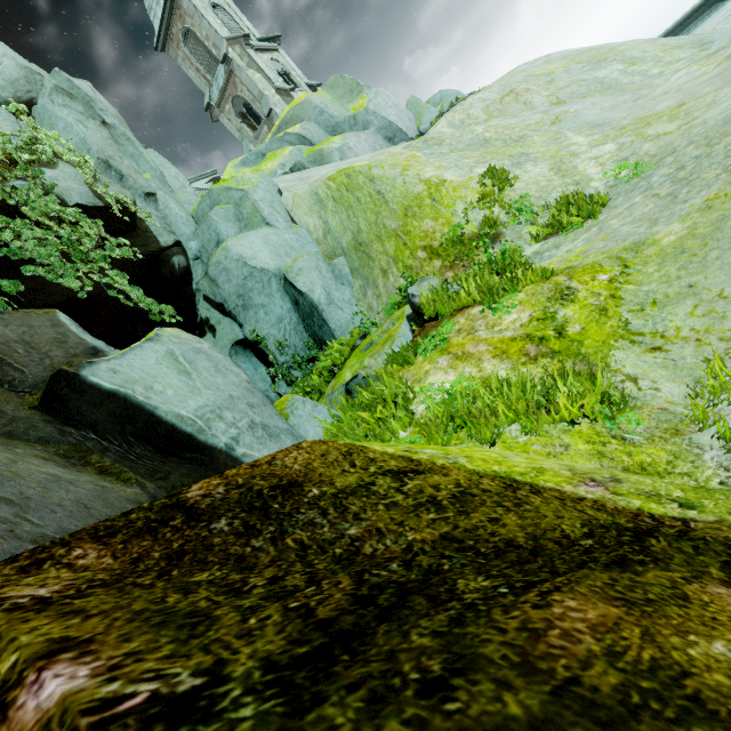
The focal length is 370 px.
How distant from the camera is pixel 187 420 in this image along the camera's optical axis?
299cm

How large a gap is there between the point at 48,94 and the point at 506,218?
11101 millimetres

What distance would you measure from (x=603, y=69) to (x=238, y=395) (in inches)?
766

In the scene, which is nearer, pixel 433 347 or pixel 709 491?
pixel 709 491

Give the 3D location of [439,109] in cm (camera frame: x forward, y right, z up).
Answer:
(2494, 503, 1750)

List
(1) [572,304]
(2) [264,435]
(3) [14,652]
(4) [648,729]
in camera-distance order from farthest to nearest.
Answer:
(1) [572,304] → (2) [264,435] → (3) [14,652] → (4) [648,729]

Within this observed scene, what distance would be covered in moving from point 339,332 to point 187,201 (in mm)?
7194

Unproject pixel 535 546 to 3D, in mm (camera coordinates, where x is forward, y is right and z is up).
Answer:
(1245, 578, -617)

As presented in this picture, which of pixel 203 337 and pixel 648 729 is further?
pixel 203 337

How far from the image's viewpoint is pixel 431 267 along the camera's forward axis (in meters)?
8.91

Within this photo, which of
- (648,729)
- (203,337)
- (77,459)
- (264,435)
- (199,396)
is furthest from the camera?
(203,337)

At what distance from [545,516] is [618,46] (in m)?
22.1

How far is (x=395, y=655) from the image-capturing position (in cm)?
70

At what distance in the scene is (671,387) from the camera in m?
3.10

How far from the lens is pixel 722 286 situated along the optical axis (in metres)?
3.44

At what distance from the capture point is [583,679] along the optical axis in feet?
2.31

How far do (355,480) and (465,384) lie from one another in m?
2.66

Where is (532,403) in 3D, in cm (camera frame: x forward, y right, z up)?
(258, 118, -27)

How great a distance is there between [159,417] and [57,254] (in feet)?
15.5

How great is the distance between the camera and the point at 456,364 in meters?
4.21

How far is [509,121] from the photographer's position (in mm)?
11547

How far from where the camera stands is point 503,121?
1179 centimetres

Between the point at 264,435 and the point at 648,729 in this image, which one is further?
the point at 264,435
